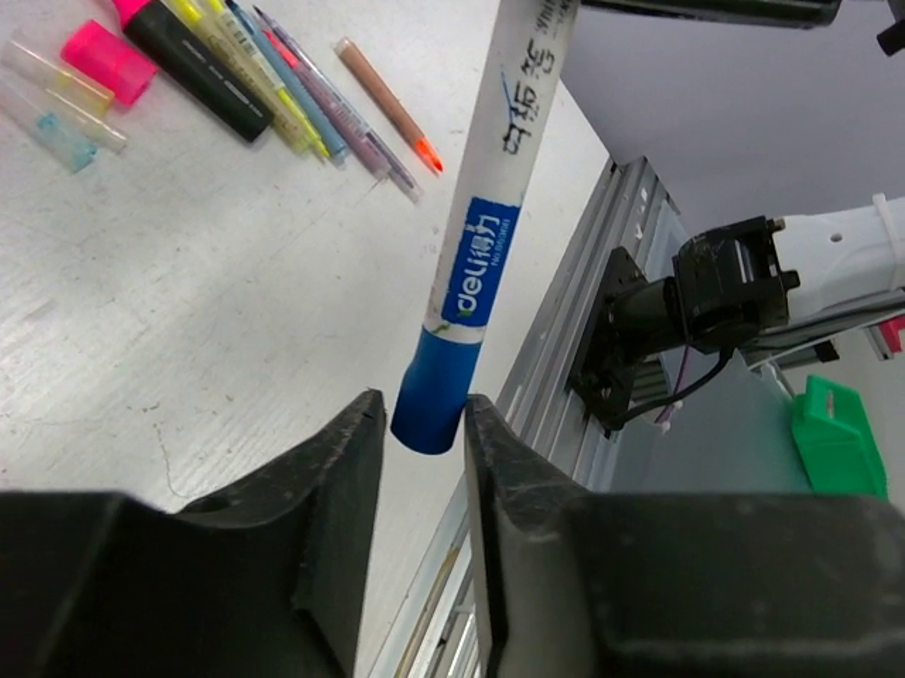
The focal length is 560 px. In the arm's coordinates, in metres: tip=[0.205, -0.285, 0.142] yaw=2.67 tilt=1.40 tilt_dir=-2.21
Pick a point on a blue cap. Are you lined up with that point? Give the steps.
Blue cap: at (429, 403)
Where the gripper would land if it went straight down: (422, 406)
Gap right in the image ≈ -0.006 m
Gap up in the image ≈ -0.003 m
Image right, in the arm's axes = (cos(yaw), sin(yaw)) = (cos(2.67), sin(2.67)) = (-0.891, 0.454)
Image up, in the arm's axes = (-sin(yaw), cos(yaw)) = (-0.454, -0.891)
Move = gap right × image right + gap up × image up = -0.006 × (-0.891, 0.454) + (-0.003) × (-0.454, -0.891) = (0.007, 0.000) m
Goal = tip + move = (0.205, -0.285) + (0.007, 0.000) = (0.212, -0.285) m
Length of the move = √(0.007² + 0.000²) = 0.007 m
Lined up (within 0.02 m)? 0.007 < 0.02, so yes
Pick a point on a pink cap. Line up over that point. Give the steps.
Pink cap: at (106, 60)
Where the gripper would land if it went straight down: (422, 406)
Gap right in the image ≈ -0.089 m
Gap up in the image ≈ 0.167 m
Image right, in the arm's axes = (cos(yaw), sin(yaw)) = (cos(2.67), sin(2.67)) = (-0.891, 0.454)
Image up, in the arm's axes = (-sin(yaw), cos(yaw)) = (-0.454, -0.891)
Move = gap right × image right + gap up × image up = -0.089 × (-0.891, 0.454) + 0.167 × (-0.454, -0.891) = (0.003, -0.189) m
Goal = tip + move = (0.205, -0.285) + (0.003, -0.189) = (0.208, -0.474) m
Length of the move = √(0.003² + (-0.189)²) = 0.189 m
Lined up before the move (within 0.02 m)? 0.189 ≥ 0.02, so no
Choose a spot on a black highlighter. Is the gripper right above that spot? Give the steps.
Black highlighter: at (198, 68)
Where the gripper would land if it went straight down: (422, 406)
Gap right in the image ≈ -0.054 m
Gap up in the image ≈ 0.190 m
Image right, in the arm's axes = (cos(yaw), sin(yaw)) = (cos(2.67), sin(2.67)) = (-0.891, 0.454)
Image up, in the arm's axes = (-sin(yaw), cos(yaw)) = (-0.454, -0.891)
Move = gap right × image right + gap up × image up = -0.054 × (-0.891, 0.454) + 0.190 × (-0.454, -0.891) = (-0.038, -0.194) m
Goal = tip + move = (0.205, -0.285) + (-0.038, -0.194) = (0.167, -0.479) m
Length of the move = √((-0.038)² + (-0.194)²) = 0.198 m
Lined up (within 0.02 m)? 0.198 ≥ 0.02, so no
